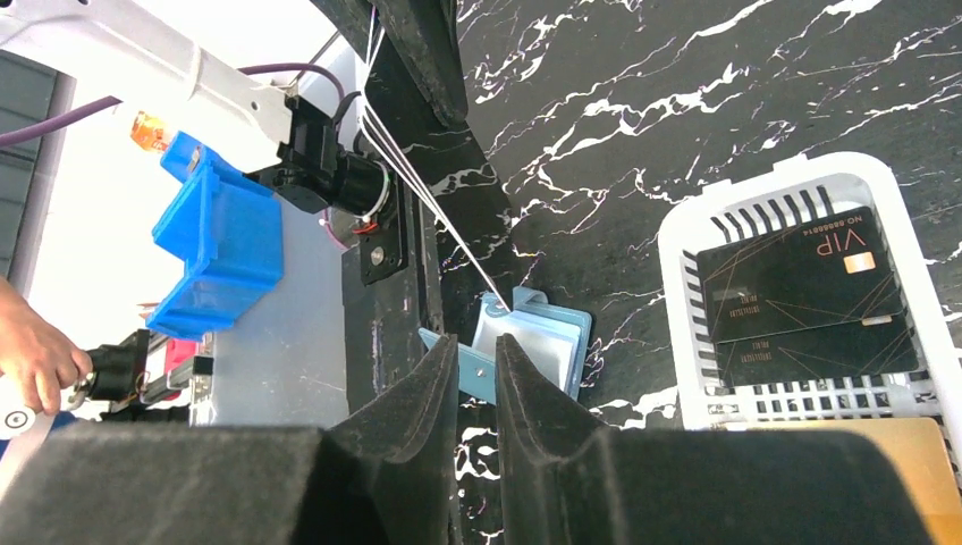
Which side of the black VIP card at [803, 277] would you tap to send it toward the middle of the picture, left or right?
right

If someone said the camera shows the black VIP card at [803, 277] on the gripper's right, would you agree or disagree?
agree

